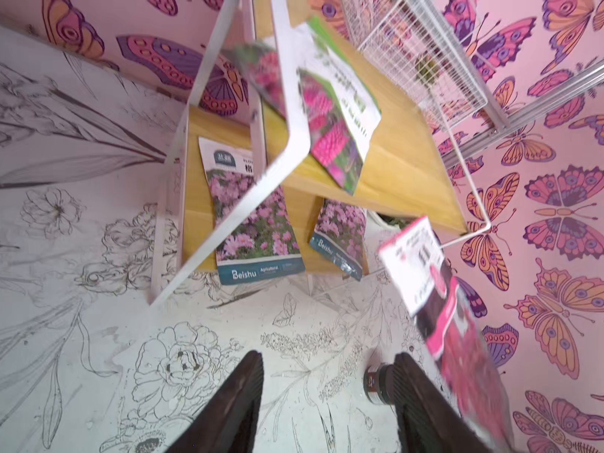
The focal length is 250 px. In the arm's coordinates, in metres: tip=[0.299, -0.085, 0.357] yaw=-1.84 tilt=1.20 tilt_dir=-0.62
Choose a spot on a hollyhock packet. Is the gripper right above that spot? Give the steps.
Hollyhock packet: pixel (336, 241)
Spot straight below the gripper: (145, 396)
Gap right in the picture ≈ 0.152 m
Gap up in the picture ≈ 0.181 m
Picture right, in the arm's axes = (cos(yaw), sin(yaw)) = (cos(-1.84), sin(-1.84)) = (-0.266, -0.964)
Picture up, in the arm's axes = (-sin(yaw), cos(yaw)) = (0.964, -0.266)
Move = gap right * picture right + gap up * picture up = 0.152 * (-0.266, -0.964) + 0.181 * (0.964, -0.266) = (0.134, -0.195) m
Target = tip + move = (0.299, -0.085) + (0.134, -0.195) = (0.433, -0.280) m
Length of the move = sqrt(0.134^2 + (-0.195)^2) = 0.237 m
Lined up (within 0.02 m)? 0.237 >= 0.02, so no
